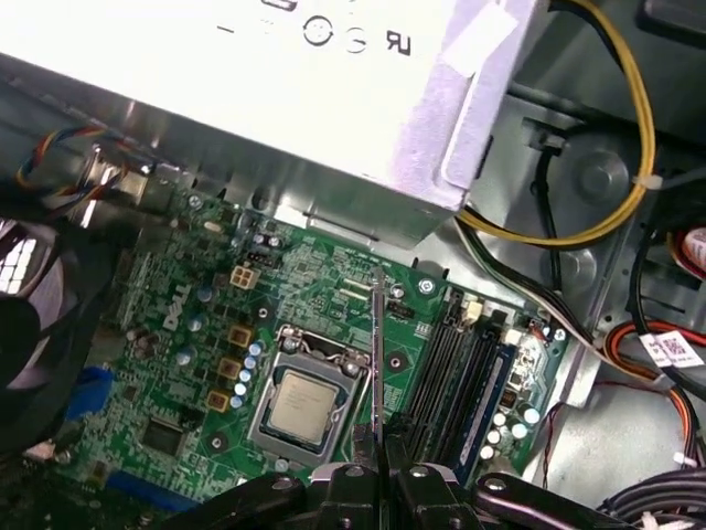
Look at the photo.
**What distance separates the motherboard @ x=186, y=331 from point x=71, y=447? Use a full sentence.**
Measured point to point, the motherboard @ x=186, y=331 and point x=71, y=447 are 9.3 cm apart.

**What distance separates the motherboard @ x=186, y=331 from the camera? Use a full sentence.**
The estimated depth of the motherboard @ x=186, y=331 from the camera is 23.9 cm.

**How far does point x=108, y=421 sit from point x=81, y=126? Use a full sentence.**
The distance separating point x=81, y=126 and point x=108, y=421 is roughly 16.1 cm.

